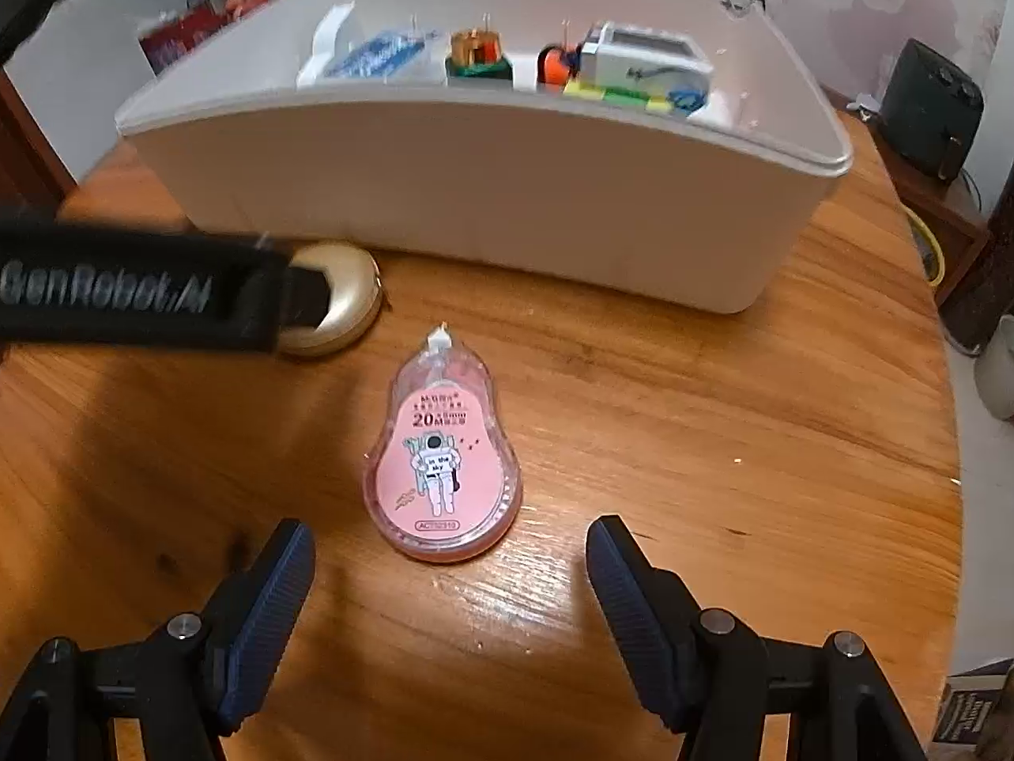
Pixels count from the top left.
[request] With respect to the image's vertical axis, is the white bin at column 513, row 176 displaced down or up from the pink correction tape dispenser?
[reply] up
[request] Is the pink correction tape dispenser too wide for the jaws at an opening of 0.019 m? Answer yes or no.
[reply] Yes.
